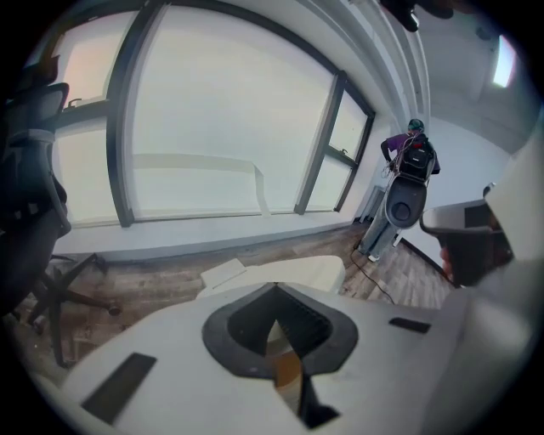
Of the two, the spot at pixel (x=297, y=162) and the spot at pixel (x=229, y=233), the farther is the spot at pixel (x=297, y=162).
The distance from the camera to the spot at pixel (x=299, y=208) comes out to 151 centimetres.
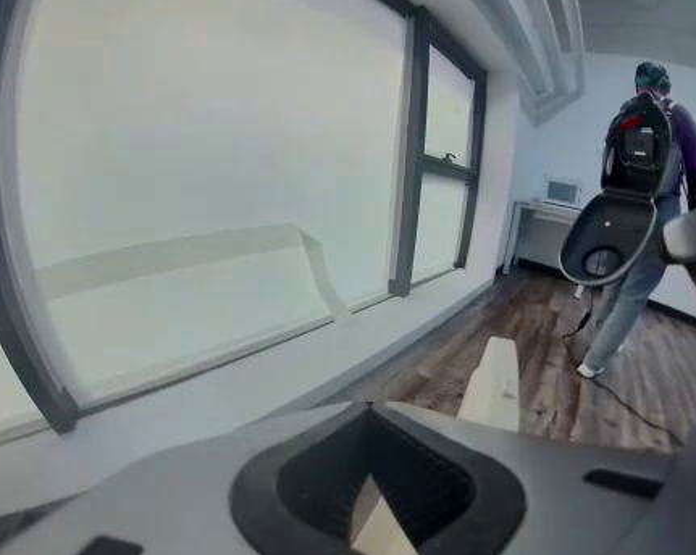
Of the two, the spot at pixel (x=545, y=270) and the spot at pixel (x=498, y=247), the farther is the spot at pixel (x=545, y=270).
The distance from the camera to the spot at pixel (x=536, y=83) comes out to 165 centimetres.
